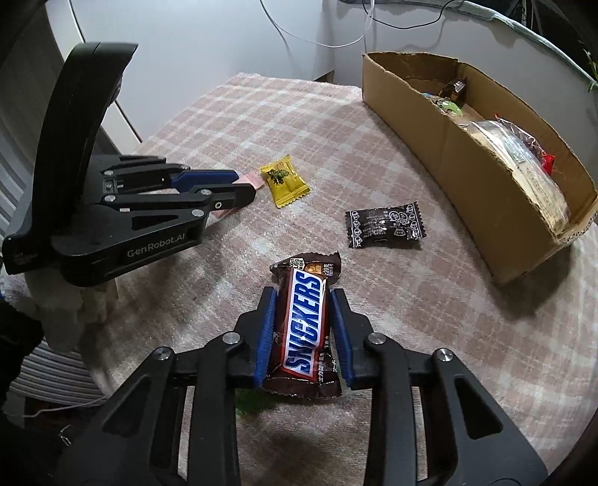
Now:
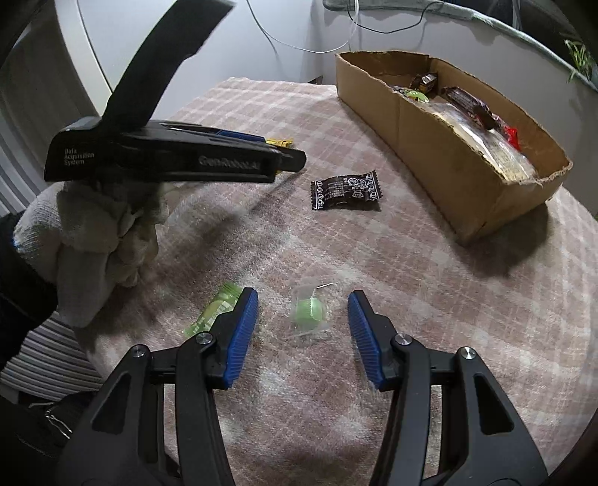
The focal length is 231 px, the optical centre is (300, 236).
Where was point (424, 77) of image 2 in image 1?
[455, 85]
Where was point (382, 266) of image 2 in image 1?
[423, 315]
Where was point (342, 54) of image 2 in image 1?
[370, 55]
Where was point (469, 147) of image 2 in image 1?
[526, 199]
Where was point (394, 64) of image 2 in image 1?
[422, 68]
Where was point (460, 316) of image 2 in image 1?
[489, 361]
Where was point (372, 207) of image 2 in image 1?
[412, 245]
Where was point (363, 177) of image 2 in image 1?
[404, 209]
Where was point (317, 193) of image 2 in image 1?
[353, 227]
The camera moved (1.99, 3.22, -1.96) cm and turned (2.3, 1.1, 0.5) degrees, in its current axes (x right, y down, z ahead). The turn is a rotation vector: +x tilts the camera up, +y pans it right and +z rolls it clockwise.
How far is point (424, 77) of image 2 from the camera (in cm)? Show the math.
Match in image 1: (455, 85)
Lens distortion: too large to triangulate
Depth by eye ≈ 21.6 cm
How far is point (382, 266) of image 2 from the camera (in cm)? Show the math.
Match in image 1: (423, 315)
Lens distortion: too large to triangulate
Depth by eye ≈ 13.6 cm
